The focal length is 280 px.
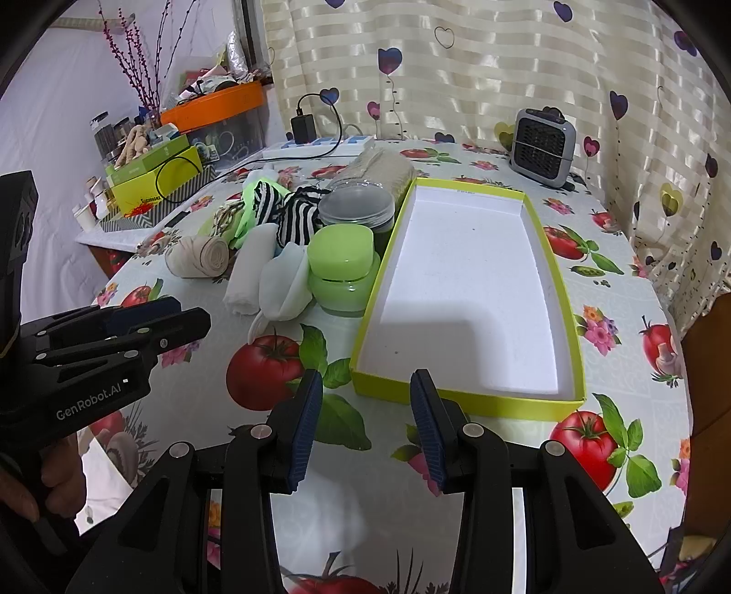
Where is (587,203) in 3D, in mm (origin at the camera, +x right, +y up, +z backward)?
(399, 185, -357)

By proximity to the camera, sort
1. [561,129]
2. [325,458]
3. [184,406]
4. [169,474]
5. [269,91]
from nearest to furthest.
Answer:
[169,474] < [325,458] < [184,406] < [561,129] < [269,91]

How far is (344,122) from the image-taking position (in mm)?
585

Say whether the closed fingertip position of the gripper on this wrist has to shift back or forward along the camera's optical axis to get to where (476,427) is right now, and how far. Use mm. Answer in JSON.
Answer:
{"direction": "back", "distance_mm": 53}

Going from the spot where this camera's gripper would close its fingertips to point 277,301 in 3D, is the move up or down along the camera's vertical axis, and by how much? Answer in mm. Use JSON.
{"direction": "up", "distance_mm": 40}

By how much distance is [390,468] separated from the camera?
0.148m

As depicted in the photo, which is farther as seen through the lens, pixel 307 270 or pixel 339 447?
pixel 307 270

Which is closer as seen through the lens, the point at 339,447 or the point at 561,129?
the point at 339,447

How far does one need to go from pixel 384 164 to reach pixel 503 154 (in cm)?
39.8

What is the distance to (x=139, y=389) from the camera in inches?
3.26

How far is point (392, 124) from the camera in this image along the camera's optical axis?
560mm

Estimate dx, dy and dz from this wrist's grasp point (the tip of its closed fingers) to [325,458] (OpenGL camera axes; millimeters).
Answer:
(-25, -58, -26)

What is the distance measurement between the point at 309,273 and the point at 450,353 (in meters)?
0.121

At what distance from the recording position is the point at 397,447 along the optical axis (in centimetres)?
15.7

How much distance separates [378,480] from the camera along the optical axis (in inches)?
5.66

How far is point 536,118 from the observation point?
33.1 cm

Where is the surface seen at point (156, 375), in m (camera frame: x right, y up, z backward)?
(-0.192, -0.064, -0.203)

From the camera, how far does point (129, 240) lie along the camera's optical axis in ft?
1.408

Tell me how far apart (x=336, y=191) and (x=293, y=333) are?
0.143 meters

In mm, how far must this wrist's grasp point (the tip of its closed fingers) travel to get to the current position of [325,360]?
82

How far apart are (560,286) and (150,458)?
361mm

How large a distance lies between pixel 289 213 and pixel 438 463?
0.245m

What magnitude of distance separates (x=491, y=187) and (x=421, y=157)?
23.2cm

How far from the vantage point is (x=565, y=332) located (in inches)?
6.79

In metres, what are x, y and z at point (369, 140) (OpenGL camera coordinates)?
(0.012, 0.352, -0.520)

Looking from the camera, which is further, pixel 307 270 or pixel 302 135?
pixel 302 135

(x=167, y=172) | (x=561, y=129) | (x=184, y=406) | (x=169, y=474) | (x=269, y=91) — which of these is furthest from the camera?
(x=269, y=91)
